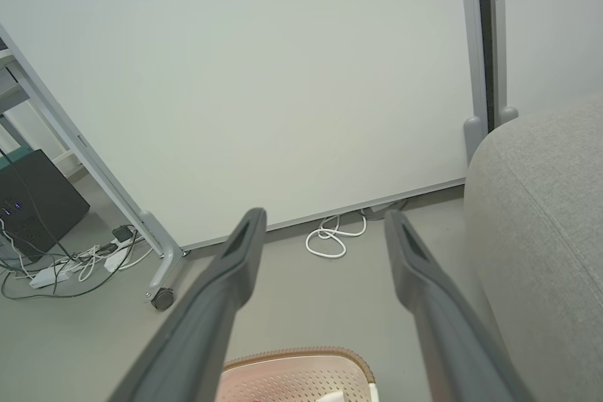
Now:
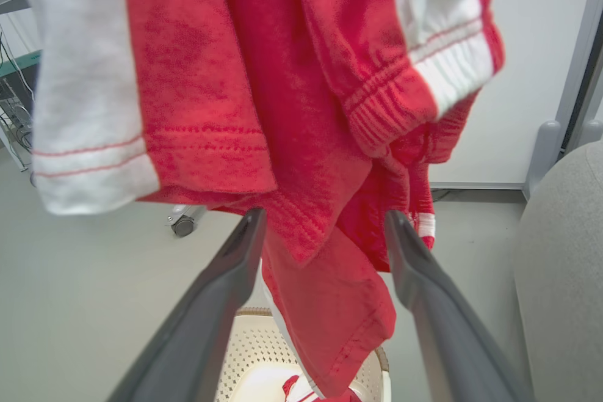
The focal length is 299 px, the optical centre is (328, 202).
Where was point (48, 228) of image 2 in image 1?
[27, 335]
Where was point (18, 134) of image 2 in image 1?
out of view
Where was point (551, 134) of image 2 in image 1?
[475, 129]
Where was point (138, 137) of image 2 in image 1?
moved
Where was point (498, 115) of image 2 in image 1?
[425, 124]
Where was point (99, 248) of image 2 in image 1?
[81, 343]
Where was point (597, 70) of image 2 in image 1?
[494, 66]
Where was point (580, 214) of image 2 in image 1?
[495, 191]
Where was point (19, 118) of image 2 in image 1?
out of view
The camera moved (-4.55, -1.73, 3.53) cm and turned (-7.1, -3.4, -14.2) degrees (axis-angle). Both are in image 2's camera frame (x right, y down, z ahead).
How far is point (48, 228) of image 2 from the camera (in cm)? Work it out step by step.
Same point in image 1: (27, 335)
Lens distortion: too large to triangulate
Depth: about 105.4 cm
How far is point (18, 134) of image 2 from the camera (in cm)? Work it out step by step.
Same point in image 1: out of view, so can't triangulate
Depth: about 141.7 cm
